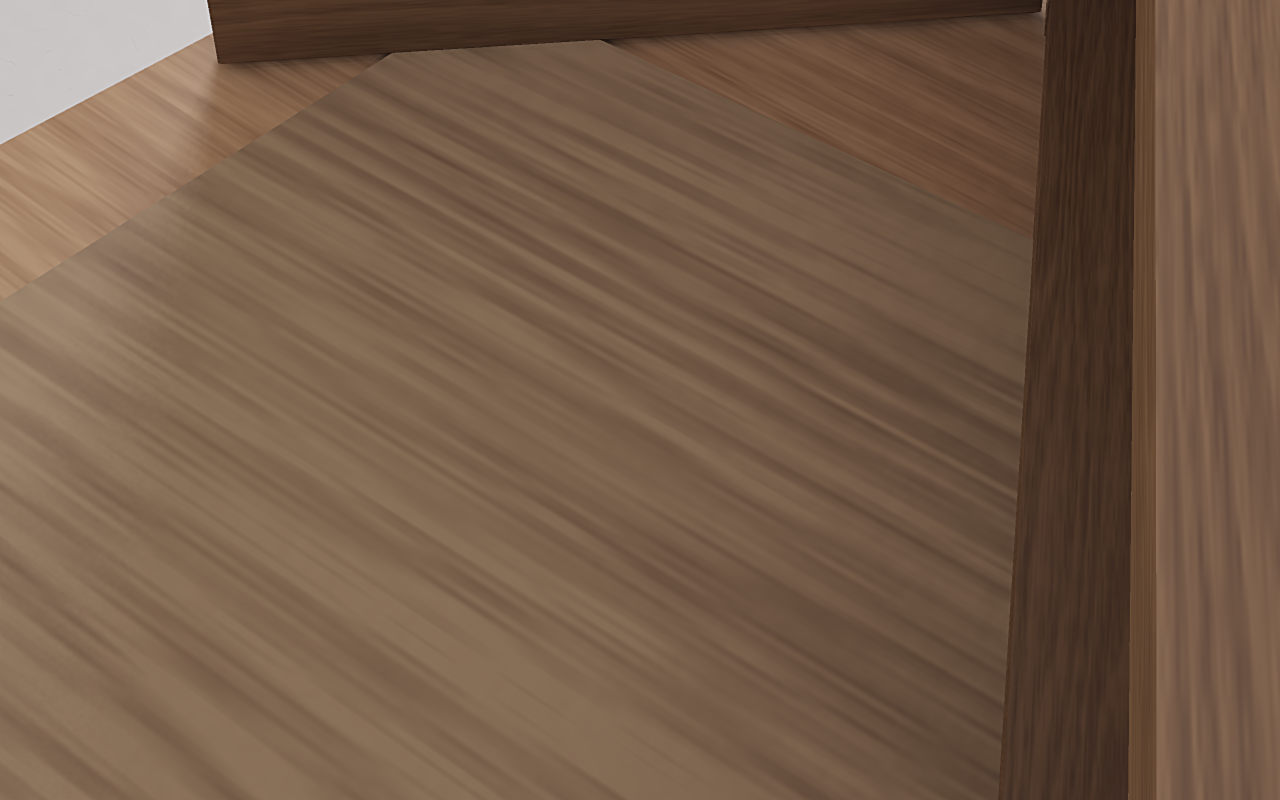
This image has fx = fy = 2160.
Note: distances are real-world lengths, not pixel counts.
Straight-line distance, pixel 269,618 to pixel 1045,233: 215 mm.
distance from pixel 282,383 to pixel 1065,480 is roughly 189 mm
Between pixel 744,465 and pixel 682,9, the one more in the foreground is pixel 744,465.
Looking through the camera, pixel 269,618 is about 472 mm away.
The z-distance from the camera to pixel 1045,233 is 542 mm.
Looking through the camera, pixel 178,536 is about 491 mm away.
